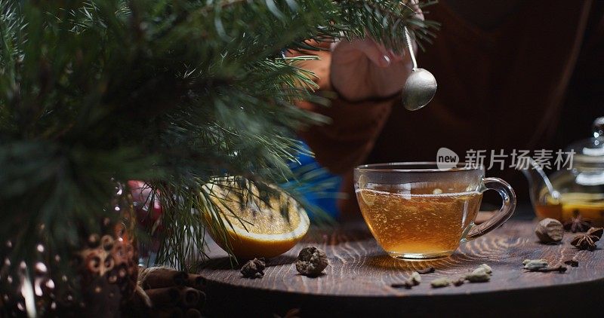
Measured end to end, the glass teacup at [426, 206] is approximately 4.7 inches.
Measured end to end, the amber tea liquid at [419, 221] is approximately 3.3 inches.
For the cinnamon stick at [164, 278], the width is 0.5 inches.
